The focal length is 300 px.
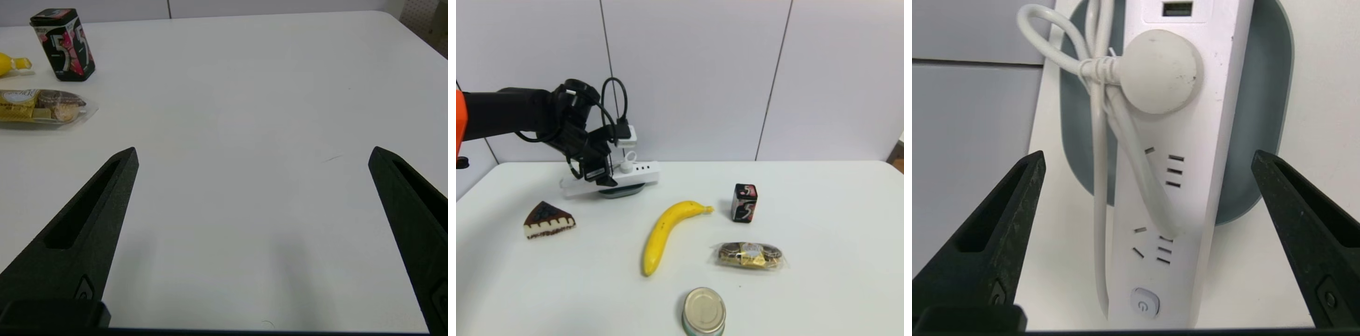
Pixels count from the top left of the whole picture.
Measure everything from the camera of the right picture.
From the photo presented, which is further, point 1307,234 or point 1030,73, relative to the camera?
point 1030,73

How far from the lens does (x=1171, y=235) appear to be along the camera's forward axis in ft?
0.498

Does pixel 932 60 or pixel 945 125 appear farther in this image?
pixel 945 125

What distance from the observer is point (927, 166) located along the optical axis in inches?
7.49

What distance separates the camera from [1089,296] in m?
0.277

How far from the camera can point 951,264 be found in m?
0.069

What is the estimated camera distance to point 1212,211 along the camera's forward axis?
0.501ft

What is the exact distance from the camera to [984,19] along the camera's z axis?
7.09 inches

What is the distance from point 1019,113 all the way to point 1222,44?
17.4 cm

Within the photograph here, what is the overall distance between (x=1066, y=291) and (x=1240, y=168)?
0.210 meters

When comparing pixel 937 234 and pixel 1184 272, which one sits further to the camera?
pixel 937 234

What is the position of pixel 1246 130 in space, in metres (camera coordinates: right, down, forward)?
(0.062, -0.021, 0.172)

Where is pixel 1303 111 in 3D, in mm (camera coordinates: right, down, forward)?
(90, -30, 164)

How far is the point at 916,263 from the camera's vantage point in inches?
8.58

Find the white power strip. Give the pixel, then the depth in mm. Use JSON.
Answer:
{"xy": [1175, 186], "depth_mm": 147}

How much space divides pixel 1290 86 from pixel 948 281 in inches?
6.80

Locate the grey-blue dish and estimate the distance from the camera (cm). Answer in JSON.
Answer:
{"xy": [1255, 140], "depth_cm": 17.1}

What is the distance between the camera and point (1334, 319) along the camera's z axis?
7.9 centimetres

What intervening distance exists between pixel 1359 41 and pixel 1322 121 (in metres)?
0.040
